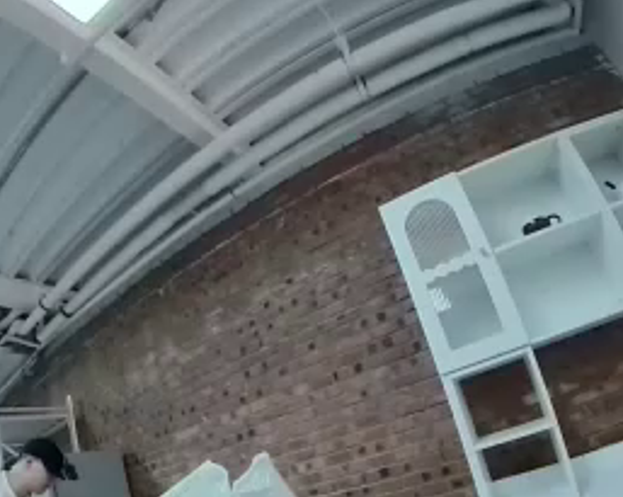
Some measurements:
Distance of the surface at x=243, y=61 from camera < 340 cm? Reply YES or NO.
YES
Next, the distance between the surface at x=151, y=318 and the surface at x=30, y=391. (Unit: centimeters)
211
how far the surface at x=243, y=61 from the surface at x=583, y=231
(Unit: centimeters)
174
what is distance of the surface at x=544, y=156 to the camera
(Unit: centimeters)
124
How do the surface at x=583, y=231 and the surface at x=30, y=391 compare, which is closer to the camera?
surface at x=583, y=231
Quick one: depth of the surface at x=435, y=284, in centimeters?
117
